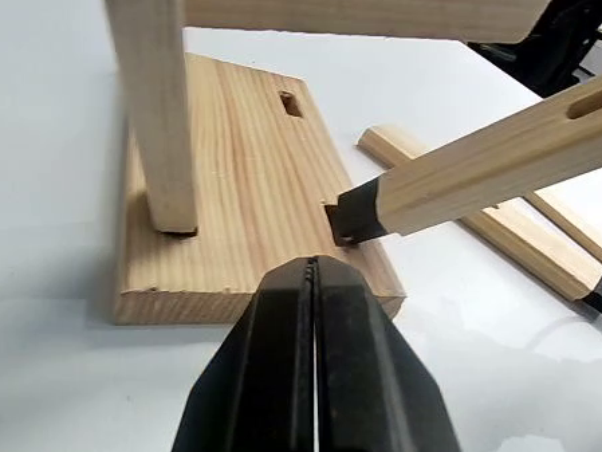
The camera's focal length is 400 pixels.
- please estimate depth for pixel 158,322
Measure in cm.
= 16.6
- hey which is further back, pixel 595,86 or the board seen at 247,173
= board seen at 247,173
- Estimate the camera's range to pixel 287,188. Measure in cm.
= 21.6
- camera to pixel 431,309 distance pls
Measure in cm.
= 23.6
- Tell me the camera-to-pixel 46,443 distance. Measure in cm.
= 12.6
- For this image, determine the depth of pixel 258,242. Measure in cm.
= 18.3
